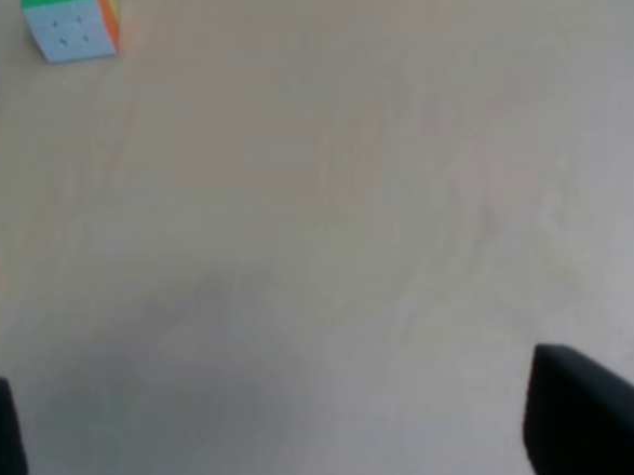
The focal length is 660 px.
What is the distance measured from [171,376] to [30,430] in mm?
82

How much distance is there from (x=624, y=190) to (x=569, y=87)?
3.63 inches

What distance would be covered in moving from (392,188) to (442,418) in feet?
0.516

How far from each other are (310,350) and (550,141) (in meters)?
0.223

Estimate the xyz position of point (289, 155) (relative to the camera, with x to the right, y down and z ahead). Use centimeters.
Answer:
(-1.9, -5.7, 46.6)

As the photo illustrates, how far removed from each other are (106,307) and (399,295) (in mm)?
182

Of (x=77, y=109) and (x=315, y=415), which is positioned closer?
(x=315, y=415)

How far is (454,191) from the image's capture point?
444 millimetres

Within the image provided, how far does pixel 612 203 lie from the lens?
43.6cm

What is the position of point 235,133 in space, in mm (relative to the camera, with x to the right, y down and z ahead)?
(-58, -75, 479)

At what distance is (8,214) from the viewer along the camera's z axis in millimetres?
452

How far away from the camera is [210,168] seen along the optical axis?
0.464 meters

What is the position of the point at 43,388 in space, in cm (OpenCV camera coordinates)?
(-15.9, 8.8, 38.8)

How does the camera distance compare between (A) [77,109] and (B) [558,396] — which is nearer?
(B) [558,396]

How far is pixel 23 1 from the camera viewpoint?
48.7cm

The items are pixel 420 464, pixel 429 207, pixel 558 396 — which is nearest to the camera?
pixel 558 396

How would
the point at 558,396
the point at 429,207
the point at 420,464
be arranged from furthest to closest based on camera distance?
the point at 429,207, the point at 420,464, the point at 558,396

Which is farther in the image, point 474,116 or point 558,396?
point 474,116

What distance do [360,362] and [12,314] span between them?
217 millimetres

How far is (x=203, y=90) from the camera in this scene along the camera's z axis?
1.643 feet

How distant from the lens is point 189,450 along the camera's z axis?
0.365m

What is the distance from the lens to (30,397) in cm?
38.5

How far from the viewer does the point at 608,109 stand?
0.475 metres
